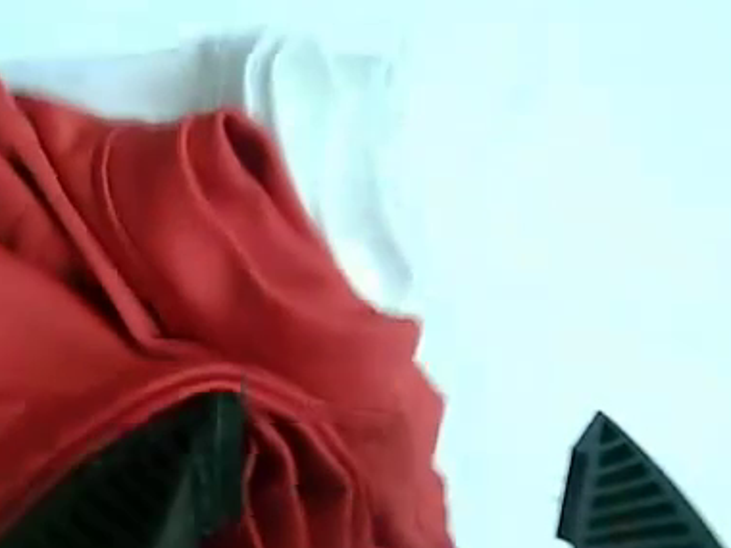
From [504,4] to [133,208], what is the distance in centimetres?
14.6

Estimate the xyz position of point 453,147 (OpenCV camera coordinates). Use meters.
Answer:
(0.023, -0.034, 0.237)

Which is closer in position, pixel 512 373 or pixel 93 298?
pixel 93 298

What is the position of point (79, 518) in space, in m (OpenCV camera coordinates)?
(-0.034, 0.029, 0.099)

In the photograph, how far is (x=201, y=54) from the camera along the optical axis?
0.23m

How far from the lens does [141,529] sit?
0.327 ft

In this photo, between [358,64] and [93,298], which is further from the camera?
[358,64]

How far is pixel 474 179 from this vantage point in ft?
0.78

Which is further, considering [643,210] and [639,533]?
[643,210]

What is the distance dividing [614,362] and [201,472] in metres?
0.15

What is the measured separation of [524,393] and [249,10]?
12.4 centimetres

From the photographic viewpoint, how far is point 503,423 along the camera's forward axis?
0.731 ft

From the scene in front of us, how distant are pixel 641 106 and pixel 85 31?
15.3 centimetres

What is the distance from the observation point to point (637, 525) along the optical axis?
0.347ft

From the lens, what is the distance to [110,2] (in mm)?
226

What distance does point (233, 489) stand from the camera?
0.12m

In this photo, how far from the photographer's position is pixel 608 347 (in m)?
0.23

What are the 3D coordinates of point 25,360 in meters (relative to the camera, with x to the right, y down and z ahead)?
(-0.055, 0.014, 0.137)

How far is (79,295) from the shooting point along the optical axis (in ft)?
0.48

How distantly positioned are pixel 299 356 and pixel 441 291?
0.308 feet

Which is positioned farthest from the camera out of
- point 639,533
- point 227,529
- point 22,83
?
point 22,83

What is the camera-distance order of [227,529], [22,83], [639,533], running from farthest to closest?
1. [22,83]
2. [227,529]
3. [639,533]
